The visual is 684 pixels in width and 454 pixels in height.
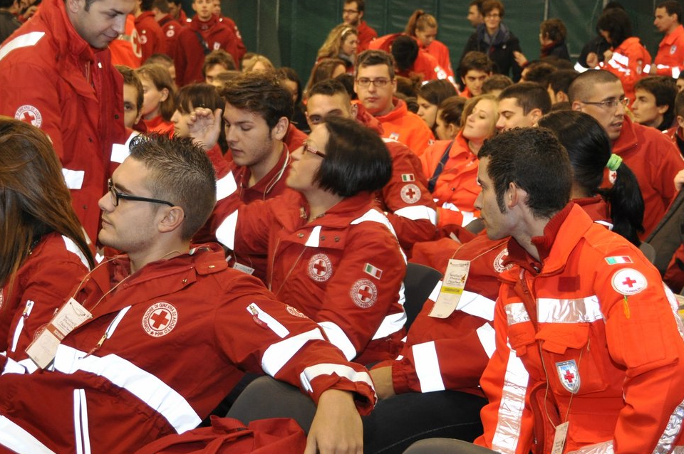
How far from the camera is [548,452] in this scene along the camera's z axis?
264 cm

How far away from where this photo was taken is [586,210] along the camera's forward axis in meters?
3.31

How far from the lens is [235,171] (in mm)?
4298

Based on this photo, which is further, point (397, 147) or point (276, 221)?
point (397, 147)

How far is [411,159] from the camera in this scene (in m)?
4.56

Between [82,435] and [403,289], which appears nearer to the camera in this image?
[82,435]

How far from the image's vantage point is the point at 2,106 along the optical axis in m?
3.54

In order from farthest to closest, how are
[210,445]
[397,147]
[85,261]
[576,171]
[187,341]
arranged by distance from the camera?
[397,147] > [576,171] > [85,261] > [187,341] > [210,445]

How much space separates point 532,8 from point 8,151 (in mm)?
10805

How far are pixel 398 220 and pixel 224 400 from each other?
1664 millimetres

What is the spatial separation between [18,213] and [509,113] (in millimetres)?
2693

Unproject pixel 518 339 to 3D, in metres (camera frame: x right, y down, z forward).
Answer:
(0.47, 0.31, 2.67)

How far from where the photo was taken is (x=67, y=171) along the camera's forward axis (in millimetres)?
3741

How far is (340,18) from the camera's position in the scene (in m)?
13.8

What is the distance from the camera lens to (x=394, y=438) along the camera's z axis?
2.92 metres

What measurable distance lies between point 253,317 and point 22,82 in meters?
1.75

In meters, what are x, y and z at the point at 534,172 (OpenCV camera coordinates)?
(0.51, -0.15, 2.67)

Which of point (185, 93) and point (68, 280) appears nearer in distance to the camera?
point (68, 280)

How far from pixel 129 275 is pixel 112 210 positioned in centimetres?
18

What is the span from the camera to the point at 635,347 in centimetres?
237

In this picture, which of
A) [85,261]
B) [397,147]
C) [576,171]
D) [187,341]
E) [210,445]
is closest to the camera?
[210,445]

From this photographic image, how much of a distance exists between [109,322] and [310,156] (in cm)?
127

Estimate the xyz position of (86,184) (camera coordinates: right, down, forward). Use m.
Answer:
(-1.01, -0.17, 3.82)
